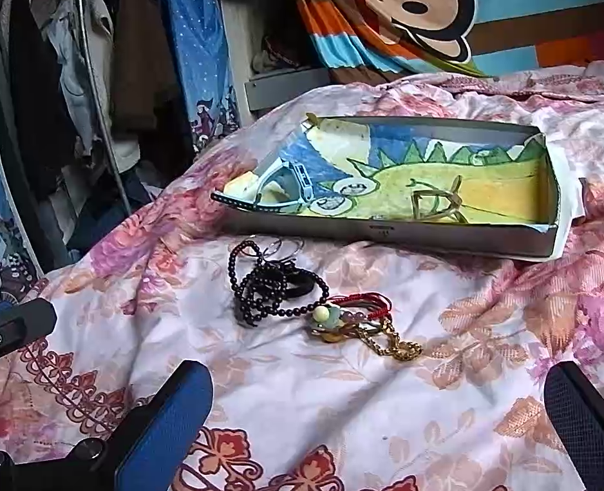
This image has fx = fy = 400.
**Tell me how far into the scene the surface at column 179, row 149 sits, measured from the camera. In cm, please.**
about 133.4 cm

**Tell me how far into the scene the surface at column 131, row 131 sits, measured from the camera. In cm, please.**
about 110.3 cm

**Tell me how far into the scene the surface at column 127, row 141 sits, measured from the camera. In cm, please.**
about 112.7 cm

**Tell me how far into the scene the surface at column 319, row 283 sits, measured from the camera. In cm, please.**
about 32.5 cm

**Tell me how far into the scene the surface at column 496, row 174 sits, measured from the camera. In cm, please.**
about 43.1 cm

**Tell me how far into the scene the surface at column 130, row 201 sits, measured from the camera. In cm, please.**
about 125.3 cm

